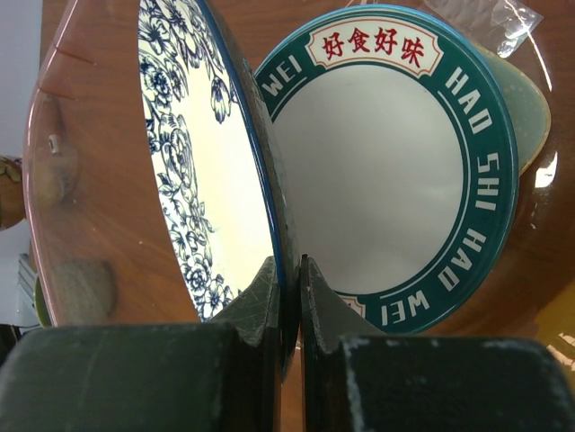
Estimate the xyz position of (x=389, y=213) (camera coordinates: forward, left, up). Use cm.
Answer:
(21.5, -5.8, 0.5)

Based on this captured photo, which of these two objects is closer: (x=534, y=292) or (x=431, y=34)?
(x=431, y=34)

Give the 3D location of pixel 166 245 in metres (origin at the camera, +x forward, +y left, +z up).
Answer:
(0.459, 0.167, -0.031)

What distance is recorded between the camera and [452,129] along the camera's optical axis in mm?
187

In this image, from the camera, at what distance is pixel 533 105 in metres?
0.191

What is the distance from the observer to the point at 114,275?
1.819 ft

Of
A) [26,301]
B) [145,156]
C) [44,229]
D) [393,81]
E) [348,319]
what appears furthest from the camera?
[26,301]

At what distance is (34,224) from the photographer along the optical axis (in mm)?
304

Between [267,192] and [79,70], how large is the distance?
0.835ft

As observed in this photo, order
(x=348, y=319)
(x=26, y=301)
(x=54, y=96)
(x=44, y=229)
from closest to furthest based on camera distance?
(x=348, y=319), (x=54, y=96), (x=44, y=229), (x=26, y=301)

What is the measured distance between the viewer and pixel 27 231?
820mm

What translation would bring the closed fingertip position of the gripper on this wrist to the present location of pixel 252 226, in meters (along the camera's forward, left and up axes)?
(0.018, 0.018, 0.016)

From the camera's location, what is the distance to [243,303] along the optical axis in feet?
0.307

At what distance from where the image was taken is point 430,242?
199mm

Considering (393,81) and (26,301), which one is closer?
(393,81)

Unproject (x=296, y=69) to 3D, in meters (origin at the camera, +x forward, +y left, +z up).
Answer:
(0.239, -0.001, 0.103)

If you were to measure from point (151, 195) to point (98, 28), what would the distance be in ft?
0.837

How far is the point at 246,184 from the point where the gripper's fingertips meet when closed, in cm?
4.2

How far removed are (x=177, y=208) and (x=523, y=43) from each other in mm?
239

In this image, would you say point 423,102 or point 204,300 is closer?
point 423,102

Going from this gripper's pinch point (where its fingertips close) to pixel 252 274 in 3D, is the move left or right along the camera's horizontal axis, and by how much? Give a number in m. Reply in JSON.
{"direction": "left", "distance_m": 0.020}

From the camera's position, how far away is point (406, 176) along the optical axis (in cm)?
20.7

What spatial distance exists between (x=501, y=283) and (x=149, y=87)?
0.825 feet

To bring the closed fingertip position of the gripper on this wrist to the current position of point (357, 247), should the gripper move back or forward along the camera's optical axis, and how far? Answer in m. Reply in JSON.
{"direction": "forward", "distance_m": 0.080}

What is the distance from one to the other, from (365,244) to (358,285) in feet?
0.088

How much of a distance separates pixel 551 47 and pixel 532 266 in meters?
0.131

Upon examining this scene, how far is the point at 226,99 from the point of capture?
14.7cm
